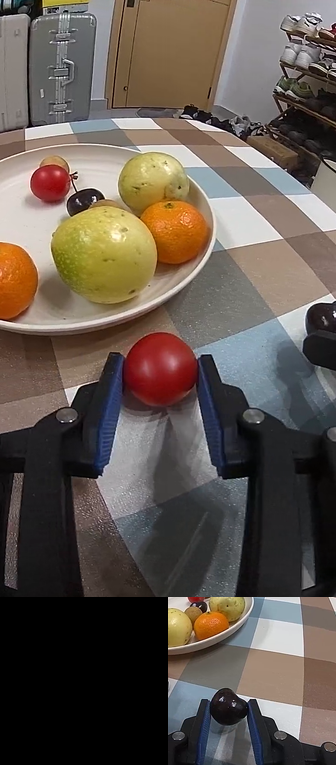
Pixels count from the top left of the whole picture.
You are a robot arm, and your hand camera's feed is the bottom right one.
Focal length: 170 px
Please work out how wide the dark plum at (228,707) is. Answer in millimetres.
28 millimetres.
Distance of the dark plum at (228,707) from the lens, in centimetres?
11.9 centimetres.
